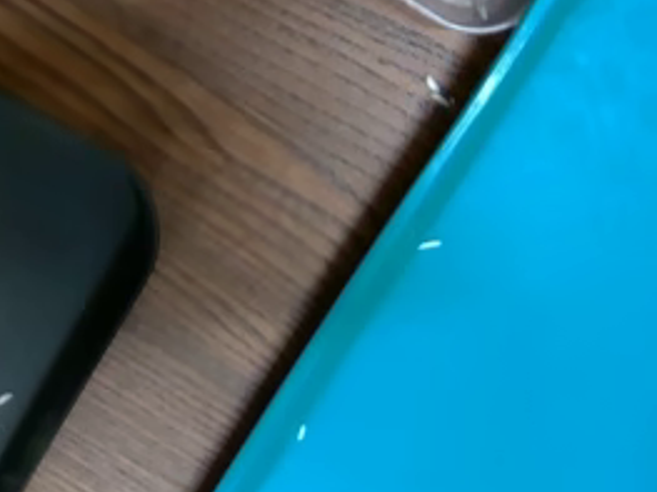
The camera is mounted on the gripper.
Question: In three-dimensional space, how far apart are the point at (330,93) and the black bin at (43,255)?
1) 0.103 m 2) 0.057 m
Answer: 1

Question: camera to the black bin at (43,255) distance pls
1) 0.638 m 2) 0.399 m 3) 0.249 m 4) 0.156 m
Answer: 3

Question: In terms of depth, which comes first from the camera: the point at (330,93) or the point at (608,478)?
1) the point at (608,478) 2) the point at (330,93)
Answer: 2

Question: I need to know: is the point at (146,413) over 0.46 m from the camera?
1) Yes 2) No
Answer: 2

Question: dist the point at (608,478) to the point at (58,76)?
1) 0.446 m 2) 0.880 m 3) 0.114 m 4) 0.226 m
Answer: 4

